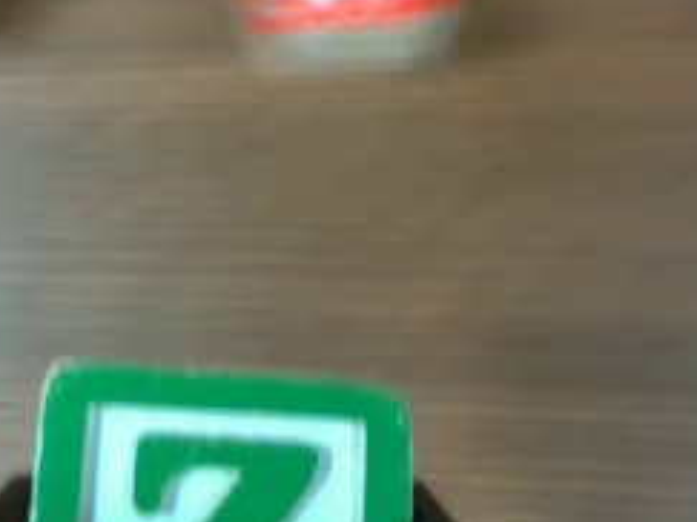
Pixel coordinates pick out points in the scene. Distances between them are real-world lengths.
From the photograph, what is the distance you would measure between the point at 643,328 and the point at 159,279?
0.317 ft

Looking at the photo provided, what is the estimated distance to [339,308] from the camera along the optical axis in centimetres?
19.2

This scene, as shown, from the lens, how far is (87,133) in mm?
193

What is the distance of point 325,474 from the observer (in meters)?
0.08

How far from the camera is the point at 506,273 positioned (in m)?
0.19

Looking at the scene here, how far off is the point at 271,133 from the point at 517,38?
0.05 metres

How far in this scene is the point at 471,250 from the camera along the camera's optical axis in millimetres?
192

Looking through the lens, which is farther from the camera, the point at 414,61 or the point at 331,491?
the point at 414,61

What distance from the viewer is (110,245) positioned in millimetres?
193

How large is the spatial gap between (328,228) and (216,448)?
119mm

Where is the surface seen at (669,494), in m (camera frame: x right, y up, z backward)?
(0.060, -0.044, -0.191)

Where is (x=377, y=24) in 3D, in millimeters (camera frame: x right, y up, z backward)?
(5, 42, -165)

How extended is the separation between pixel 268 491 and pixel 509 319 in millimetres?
121

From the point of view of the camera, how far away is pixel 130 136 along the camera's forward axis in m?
0.19

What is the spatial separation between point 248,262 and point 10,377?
0.06 metres

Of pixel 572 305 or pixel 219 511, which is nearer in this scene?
pixel 219 511

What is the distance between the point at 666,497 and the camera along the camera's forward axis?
191mm

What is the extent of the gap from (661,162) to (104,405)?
0.478 feet

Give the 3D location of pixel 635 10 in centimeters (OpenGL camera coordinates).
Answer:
(5.7, 5.1, -19.3)

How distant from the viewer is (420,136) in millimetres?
193
